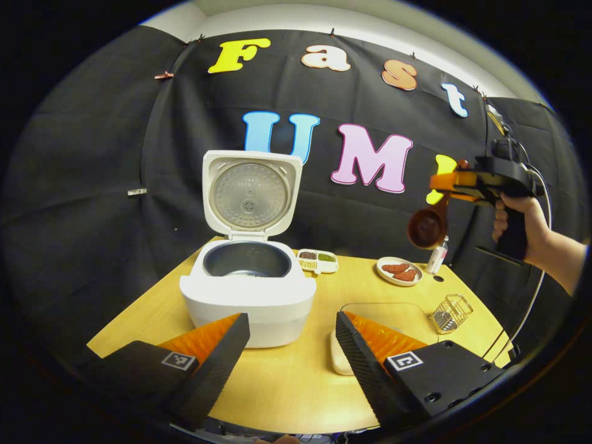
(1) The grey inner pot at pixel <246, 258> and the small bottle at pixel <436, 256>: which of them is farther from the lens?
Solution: the small bottle
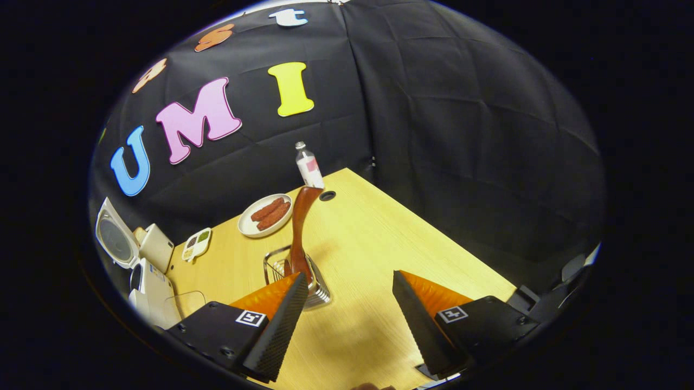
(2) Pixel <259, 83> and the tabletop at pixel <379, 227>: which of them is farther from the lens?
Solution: pixel <259, 83>
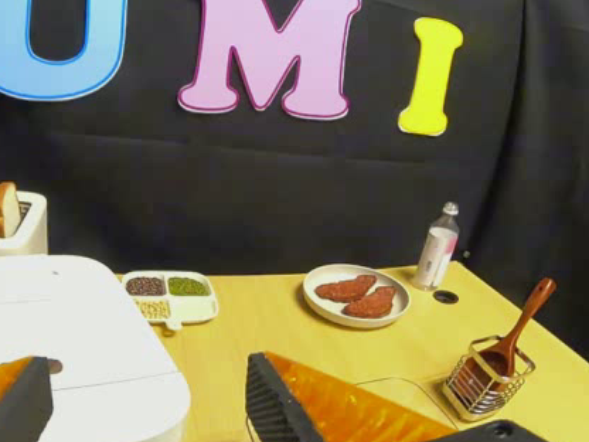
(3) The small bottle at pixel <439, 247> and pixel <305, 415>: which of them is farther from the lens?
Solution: the small bottle at pixel <439, 247>
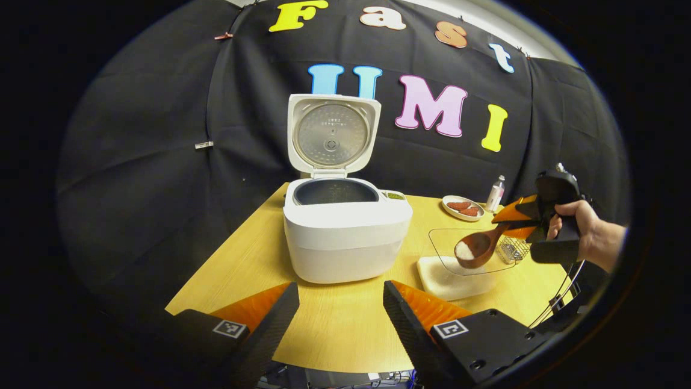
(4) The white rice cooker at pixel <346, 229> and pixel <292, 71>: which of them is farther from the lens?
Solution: pixel <292, 71>
